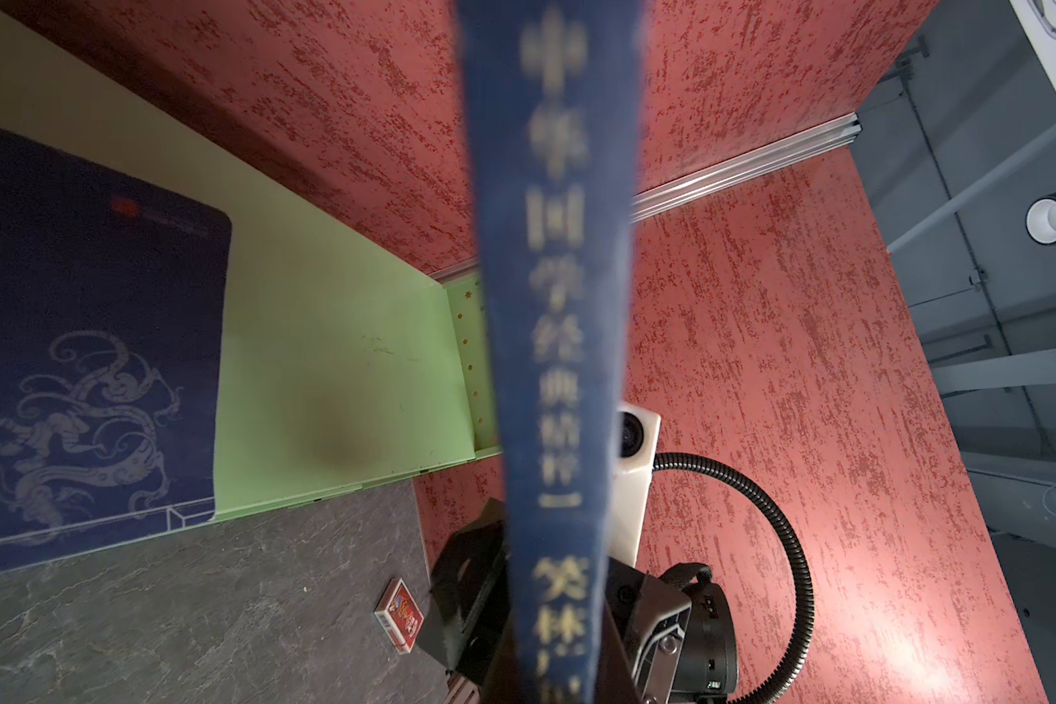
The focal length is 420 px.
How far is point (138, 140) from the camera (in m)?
0.205
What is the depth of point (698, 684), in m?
0.240
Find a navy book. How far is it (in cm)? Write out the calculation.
Pixel: (97, 256)
Endpoints: (96, 164), (96, 548)
Apparent size = 548 - 164 = 384 px
Real size: about 13.0 cm
Distance from the camera = focal length * real size / apparent size = 420 * 13.0 / 384 = 14.2 cm
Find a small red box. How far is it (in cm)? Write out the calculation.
Pixel: (401, 618)
Endpoints: (385, 592), (414, 640)
Apparent size = sqrt((414 - 385)^2 + (640 - 592)^2) = 56 px
Real size: about 9.4 cm
Distance from the camera = focal length * real size / apparent size = 420 * 9.4 / 56 = 70.5 cm
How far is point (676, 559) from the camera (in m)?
0.769
